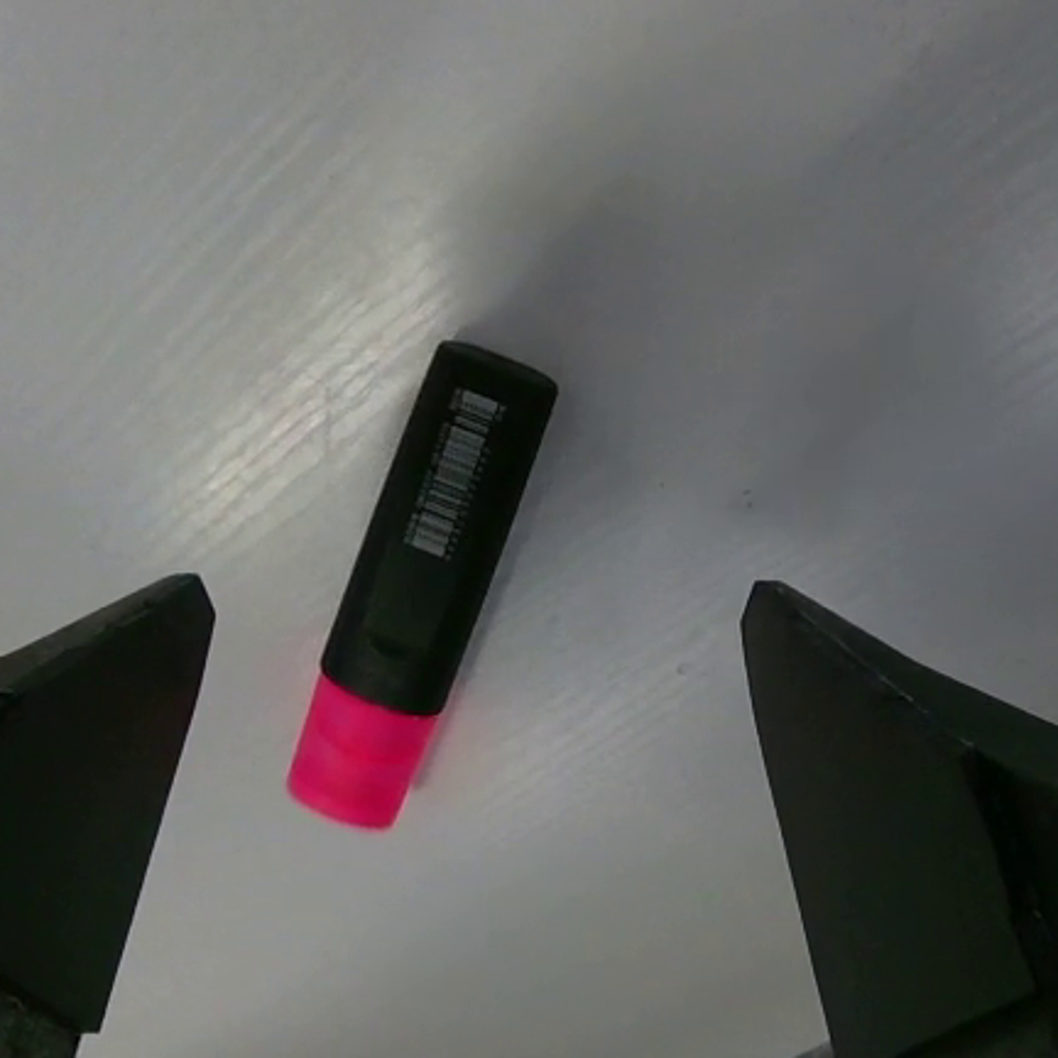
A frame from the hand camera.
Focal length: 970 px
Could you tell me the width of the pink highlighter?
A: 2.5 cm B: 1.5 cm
A
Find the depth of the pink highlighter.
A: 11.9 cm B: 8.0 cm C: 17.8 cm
C
